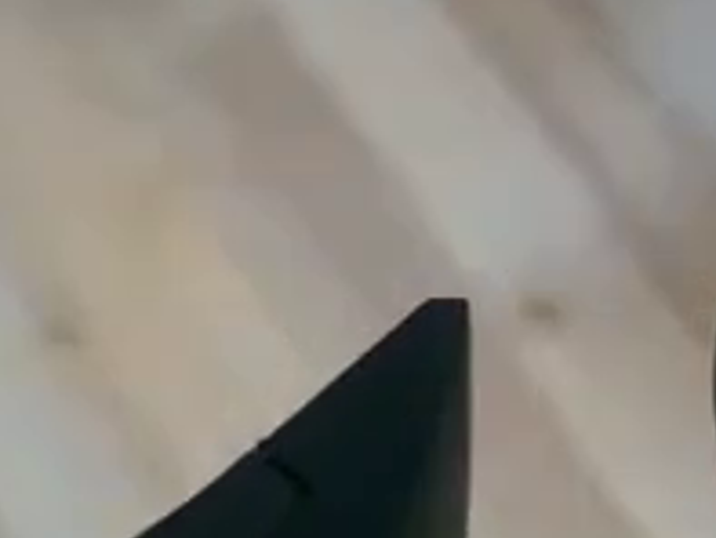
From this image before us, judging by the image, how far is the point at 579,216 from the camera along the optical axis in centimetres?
23.6

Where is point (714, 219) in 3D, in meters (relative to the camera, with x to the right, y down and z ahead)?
(0.070, -0.010, 0.224)

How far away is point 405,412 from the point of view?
0.269 feet

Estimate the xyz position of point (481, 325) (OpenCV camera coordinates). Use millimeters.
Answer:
(26, 11, 247)

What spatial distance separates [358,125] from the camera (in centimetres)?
25.4

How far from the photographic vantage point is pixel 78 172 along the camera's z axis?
0.285 metres

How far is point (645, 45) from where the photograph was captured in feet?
0.741

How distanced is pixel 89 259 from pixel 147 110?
38mm

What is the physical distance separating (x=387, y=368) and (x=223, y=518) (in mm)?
24

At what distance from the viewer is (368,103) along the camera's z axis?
0.252 meters

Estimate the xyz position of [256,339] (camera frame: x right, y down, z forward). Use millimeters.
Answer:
(-21, 15, 271)

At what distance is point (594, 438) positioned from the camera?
24.0 cm

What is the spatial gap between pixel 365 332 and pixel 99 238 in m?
0.070

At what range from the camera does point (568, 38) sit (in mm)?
232

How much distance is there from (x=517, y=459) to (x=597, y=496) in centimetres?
1.8

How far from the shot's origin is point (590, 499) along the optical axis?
0.242m
